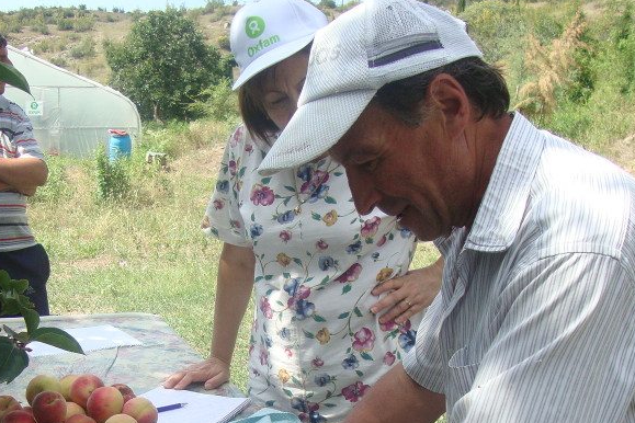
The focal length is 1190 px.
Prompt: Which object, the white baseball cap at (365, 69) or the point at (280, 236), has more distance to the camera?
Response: the point at (280, 236)

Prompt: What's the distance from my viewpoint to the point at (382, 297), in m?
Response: approx. 2.171 m

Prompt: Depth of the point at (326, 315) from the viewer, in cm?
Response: approx. 219.8 cm

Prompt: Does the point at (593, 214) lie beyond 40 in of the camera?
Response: yes

